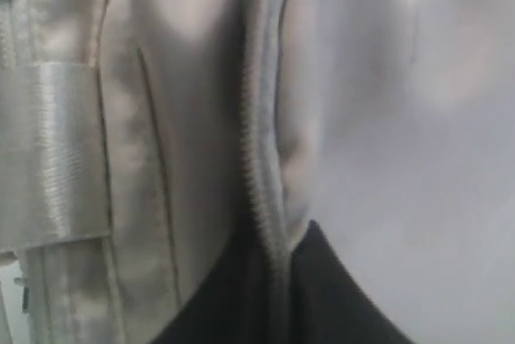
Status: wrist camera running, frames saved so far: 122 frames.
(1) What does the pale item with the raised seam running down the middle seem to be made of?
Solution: It seems to be made of fabric.
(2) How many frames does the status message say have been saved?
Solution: 122 frames
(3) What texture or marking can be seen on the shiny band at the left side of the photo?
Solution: The shiny band has a fine ribbed weave.
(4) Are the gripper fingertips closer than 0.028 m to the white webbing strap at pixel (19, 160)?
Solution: no
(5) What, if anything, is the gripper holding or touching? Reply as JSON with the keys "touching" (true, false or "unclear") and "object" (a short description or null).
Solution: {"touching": "unclear", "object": null}
